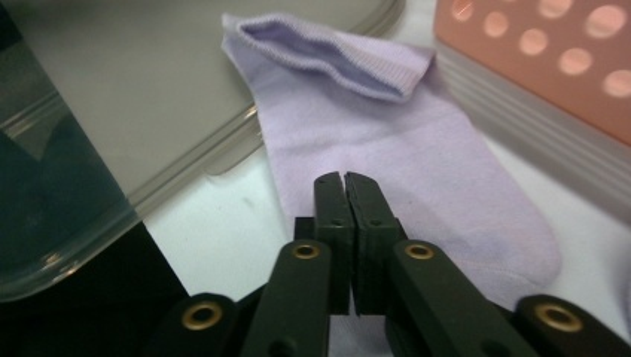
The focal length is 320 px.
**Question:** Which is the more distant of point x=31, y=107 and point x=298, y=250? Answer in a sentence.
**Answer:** Out of point x=31, y=107 and point x=298, y=250, the one further from the camera is point x=31, y=107.

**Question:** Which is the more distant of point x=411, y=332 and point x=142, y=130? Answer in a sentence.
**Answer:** Out of point x=411, y=332 and point x=142, y=130, the one further from the camera is point x=142, y=130.

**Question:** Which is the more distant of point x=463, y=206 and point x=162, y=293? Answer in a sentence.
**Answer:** Out of point x=463, y=206 and point x=162, y=293, the one further from the camera is point x=162, y=293.

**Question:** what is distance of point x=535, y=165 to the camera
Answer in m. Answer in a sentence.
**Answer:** The depth at point x=535, y=165 is 0.118 m.

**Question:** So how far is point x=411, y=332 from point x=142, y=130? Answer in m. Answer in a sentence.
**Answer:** The straight-line distance between point x=411, y=332 and point x=142, y=130 is 0.142 m.

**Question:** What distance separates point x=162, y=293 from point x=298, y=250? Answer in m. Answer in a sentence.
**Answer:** The distance separating point x=162, y=293 and point x=298, y=250 is roughly 0.071 m.

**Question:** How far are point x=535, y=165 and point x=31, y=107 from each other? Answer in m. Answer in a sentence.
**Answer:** The 3D distance between point x=535, y=165 and point x=31, y=107 comes to 0.233 m.

